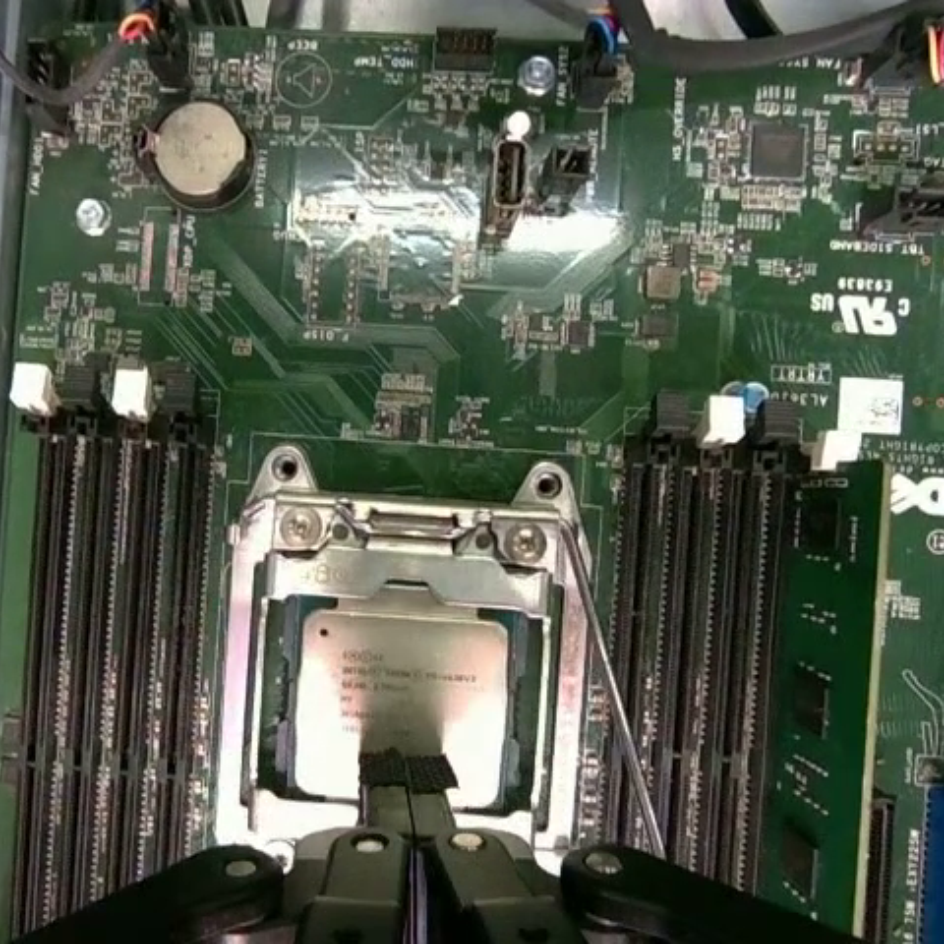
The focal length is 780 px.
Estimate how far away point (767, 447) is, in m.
0.151
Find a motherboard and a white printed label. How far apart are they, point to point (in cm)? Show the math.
Motherboard: at (408, 325), depth ≈ 16.7 cm
White printed label: at (872, 404), depth ≈ 16.2 cm
Offset in the image plane ≈ 9.9 cm
Depth offset = 16.7 - 16.2 = 0.5 cm
Distance = √(offset in the image plane² + depth offset²) = √(9.9² + 0.5²) = 9.9 cm
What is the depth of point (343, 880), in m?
0.097
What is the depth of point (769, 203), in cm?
16.4
